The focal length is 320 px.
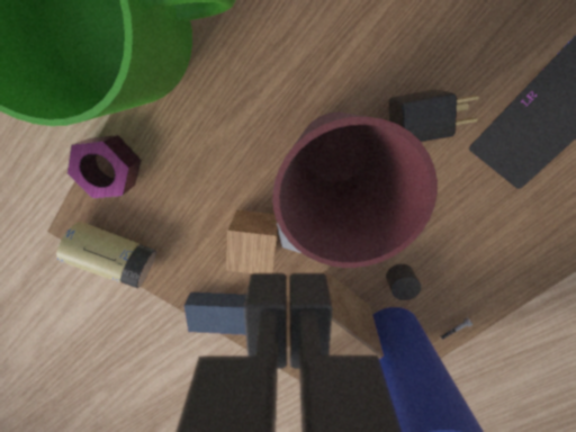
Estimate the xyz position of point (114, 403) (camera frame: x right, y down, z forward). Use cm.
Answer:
(-19.9, 21.5, 36.4)

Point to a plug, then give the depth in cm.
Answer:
(429, 113), 17.9 cm

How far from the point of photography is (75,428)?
38.8 cm

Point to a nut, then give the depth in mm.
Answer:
(92, 172), 230 mm

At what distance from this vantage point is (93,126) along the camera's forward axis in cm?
22.5

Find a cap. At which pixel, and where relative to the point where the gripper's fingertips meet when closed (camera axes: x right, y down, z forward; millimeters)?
(403,281), offset (91, 26, 156)

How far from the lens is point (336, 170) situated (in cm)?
22.7

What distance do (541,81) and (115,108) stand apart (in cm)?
25.0

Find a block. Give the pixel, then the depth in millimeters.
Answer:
(251, 242), 222 millimeters

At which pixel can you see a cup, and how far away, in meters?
(354,190), 0.213 meters

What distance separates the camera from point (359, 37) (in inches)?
7.63

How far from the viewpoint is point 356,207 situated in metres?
0.198

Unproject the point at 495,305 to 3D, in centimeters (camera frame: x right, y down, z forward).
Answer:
(18.3, 7.9, 28.0)

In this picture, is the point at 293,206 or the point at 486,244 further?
the point at 486,244

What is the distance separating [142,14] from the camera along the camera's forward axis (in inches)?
5.29

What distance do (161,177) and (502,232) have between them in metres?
0.267

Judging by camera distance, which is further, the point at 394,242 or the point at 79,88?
the point at 79,88

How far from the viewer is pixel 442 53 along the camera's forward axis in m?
0.196

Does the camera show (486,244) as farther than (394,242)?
Yes

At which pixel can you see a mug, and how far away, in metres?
(87, 54), 0.200 metres

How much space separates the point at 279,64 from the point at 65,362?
0.367 metres

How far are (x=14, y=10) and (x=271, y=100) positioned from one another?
146 mm

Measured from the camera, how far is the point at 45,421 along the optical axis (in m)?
0.385
